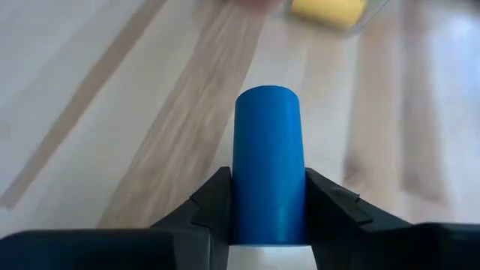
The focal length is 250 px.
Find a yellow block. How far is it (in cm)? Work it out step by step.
Location: (339, 12)
Opposite edges: (295, 14), (362, 14)
Size in pixels = 362 - 295 = 67 px
True size ≈ 6.0 cm
Depth = focal length × true size / size in pixels = 250 × 6.0 / 67 = 22.4 cm
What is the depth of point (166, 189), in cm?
14.7
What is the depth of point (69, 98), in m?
0.163
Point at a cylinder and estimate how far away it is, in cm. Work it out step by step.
Location: (268, 166)
Opposite edges: (269, 85), (269, 244)
Size in pixels = 244 - 85 = 159 px
True size ≈ 6.0 cm
Depth = focal length × true size / size in pixels = 250 × 6.0 / 159 = 9.4 cm
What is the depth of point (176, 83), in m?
0.181
